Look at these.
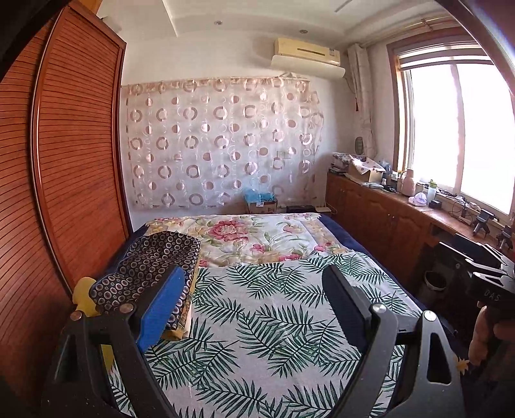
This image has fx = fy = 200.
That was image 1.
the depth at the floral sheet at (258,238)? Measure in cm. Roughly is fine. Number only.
124

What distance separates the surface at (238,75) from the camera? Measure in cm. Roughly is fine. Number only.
173

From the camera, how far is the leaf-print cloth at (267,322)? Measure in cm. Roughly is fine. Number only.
36

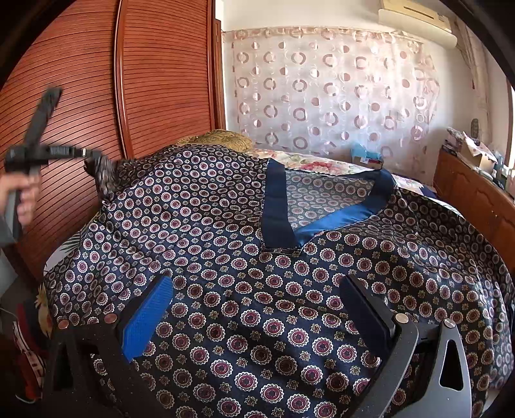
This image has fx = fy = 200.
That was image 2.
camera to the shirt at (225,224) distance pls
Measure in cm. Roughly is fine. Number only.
24

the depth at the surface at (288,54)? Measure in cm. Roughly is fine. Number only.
146

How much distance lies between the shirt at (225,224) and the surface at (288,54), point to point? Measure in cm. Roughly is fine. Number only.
209

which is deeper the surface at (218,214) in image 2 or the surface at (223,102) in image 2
surface at (223,102) in image 2

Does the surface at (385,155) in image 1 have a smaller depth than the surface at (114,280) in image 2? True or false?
False

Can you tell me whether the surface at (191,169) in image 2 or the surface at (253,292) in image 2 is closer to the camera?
surface at (253,292) in image 2

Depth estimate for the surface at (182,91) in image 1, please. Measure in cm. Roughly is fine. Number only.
169

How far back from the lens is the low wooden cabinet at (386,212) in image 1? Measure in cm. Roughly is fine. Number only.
137

